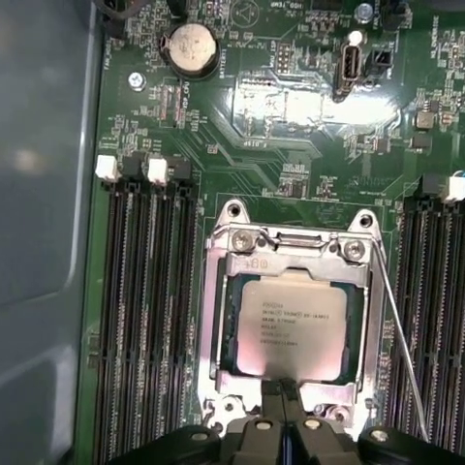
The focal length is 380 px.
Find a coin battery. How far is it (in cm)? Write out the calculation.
Pixel: (190, 47)
Endpoints: (176, 27), (208, 76)
Size in pixels = sqrt((208 - 176)**2 + (76 - 27)**2) = 59 px
Real size ~ 2.3 cm
Distance = focal length * real size / size in pixels = 380 * 2.3 / 59 = 14.8 cm
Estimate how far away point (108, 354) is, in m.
0.17
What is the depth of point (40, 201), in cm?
13.5
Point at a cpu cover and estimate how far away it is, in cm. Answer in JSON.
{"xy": [286, 261], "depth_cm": 15.7}
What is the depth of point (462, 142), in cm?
16.1
